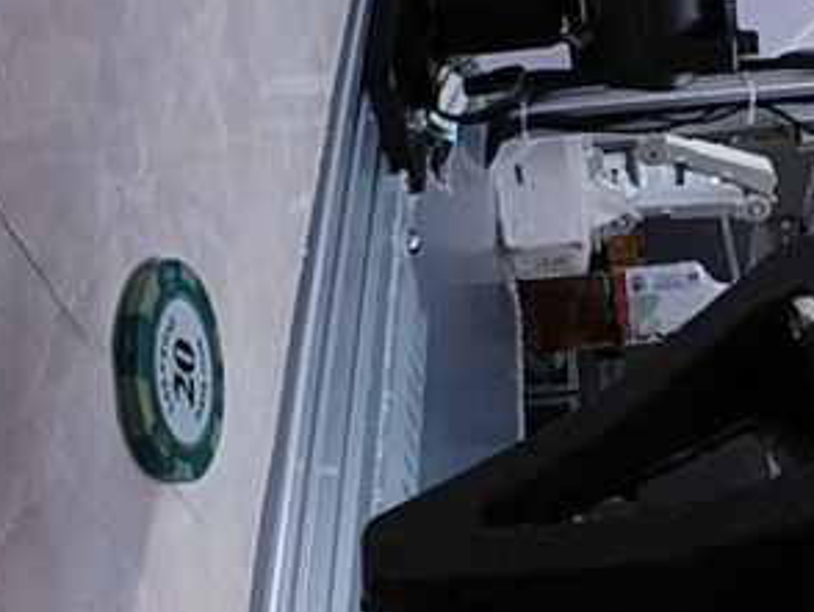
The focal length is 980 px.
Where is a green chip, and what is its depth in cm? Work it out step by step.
Pixel: (167, 336)
Endpoints: (157, 258), (179, 479)
Span in the image = √((179 − 157)² + (479 − 258)²) = 222 px
True span ≈ 3.8 cm
Depth = focal length × true span ÷ span in the image = 980 × 3.8 ÷ 222 = 16.8 cm
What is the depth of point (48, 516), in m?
0.123
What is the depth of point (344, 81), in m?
0.326
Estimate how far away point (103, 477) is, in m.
0.140
